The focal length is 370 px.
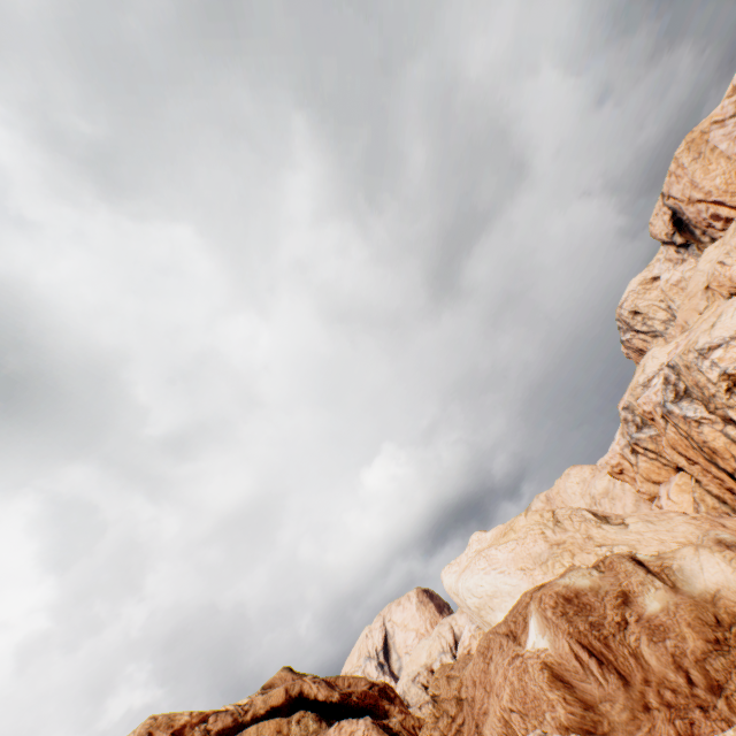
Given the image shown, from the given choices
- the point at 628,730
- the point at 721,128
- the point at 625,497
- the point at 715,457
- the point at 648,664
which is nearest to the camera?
the point at 628,730

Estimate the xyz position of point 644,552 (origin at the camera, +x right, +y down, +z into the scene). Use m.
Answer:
(19.55, 13.05, 26.02)

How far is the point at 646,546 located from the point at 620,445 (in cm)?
3412

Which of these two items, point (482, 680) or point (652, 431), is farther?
point (652, 431)

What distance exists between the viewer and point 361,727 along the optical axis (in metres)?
25.5

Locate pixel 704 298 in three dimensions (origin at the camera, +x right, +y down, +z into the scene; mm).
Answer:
(45503, -9412, 49781)

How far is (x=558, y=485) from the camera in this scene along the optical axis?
77125 millimetres

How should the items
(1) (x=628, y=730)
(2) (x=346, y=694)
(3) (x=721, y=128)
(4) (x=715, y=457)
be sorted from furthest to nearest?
(3) (x=721, y=128) → (4) (x=715, y=457) → (2) (x=346, y=694) → (1) (x=628, y=730)

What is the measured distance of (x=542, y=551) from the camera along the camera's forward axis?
97.7ft

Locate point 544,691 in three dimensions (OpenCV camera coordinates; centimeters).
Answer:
(827, 1517, 1725)

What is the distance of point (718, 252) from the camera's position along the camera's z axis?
48969 millimetres

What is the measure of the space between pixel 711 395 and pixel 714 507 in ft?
50.3

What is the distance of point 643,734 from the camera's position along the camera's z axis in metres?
15.6

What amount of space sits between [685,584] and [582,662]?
8007mm

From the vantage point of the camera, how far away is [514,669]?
1864 centimetres

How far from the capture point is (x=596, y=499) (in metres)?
62.1

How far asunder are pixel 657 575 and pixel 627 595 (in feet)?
7.31

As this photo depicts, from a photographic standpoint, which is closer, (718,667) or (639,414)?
(718,667)

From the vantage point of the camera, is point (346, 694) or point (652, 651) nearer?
point (652, 651)

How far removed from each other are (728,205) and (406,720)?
94847mm

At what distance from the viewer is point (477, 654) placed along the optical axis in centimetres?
2267

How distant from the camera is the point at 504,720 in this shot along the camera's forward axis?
17.8 meters

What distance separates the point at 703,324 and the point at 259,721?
169 ft
